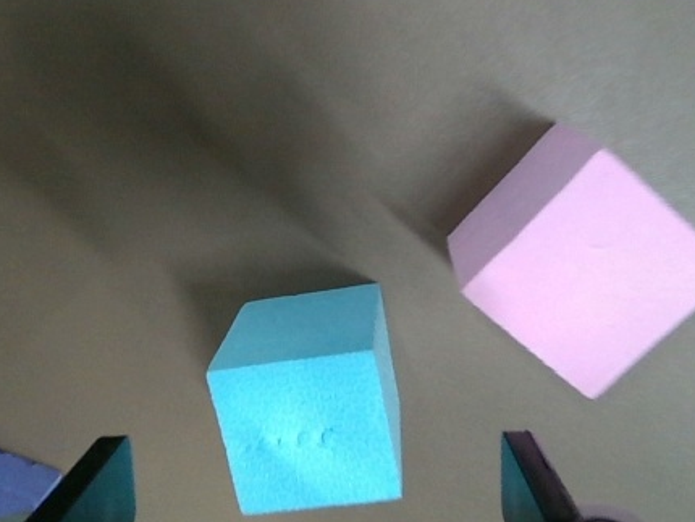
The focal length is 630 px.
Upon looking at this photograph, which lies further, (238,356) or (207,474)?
(207,474)

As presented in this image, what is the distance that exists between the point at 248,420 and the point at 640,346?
0.13 meters

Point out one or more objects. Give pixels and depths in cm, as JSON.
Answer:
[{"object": "light blue block", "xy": [309, 399], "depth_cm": 21.6}]

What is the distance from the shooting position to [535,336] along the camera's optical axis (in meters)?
0.20

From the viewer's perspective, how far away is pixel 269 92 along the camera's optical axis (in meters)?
0.24

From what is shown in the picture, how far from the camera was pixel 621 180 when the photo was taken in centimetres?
18.6

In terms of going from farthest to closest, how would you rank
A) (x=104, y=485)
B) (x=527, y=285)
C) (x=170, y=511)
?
(x=170, y=511), (x=527, y=285), (x=104, y=485)

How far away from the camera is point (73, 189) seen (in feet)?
0.85

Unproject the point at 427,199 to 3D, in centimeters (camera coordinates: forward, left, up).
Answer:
(25.0, -3.2, 2.5)

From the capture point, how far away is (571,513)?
0.386 ft

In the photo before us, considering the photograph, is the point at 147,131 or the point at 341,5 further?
the point at 147,131

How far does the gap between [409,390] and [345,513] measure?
0.233ft

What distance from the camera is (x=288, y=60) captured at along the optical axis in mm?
237

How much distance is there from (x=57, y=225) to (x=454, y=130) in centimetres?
17.1

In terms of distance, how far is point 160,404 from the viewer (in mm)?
289

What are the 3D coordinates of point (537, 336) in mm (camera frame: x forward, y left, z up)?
(205, -62, -25)

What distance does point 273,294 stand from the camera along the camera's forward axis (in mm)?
269

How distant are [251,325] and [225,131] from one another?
77 millimetres
